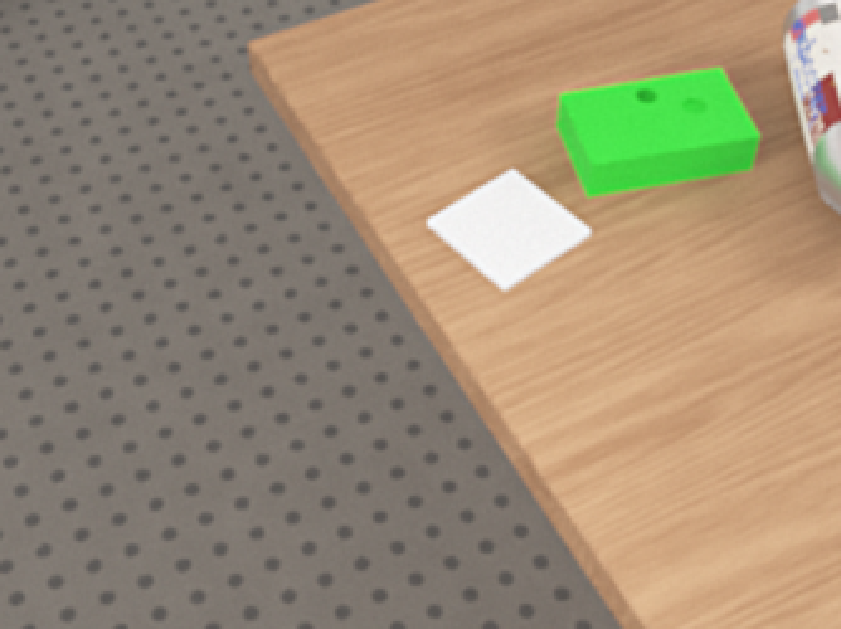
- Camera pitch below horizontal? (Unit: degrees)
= 50
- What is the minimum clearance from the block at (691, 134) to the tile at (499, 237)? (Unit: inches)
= 0.8
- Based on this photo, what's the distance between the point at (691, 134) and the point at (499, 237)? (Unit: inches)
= 5.3
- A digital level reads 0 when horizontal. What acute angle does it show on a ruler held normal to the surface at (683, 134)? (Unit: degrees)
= 88
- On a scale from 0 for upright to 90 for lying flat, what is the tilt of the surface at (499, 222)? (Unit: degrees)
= 90
